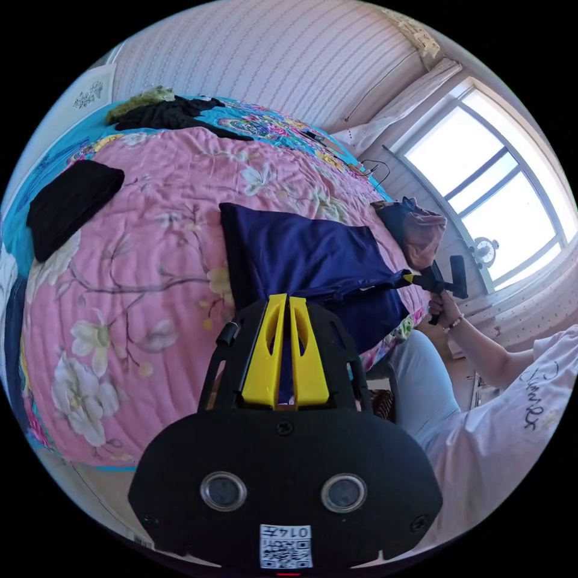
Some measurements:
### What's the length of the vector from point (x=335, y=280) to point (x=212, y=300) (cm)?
25.4 centimeters

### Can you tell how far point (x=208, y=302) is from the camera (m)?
0.230 meters

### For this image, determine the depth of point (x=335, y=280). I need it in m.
0.366 meters

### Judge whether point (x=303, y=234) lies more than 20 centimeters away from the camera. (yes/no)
yes

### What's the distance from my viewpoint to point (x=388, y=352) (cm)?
57.2 centimeters

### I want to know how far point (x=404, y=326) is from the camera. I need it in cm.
51.6 centimeters

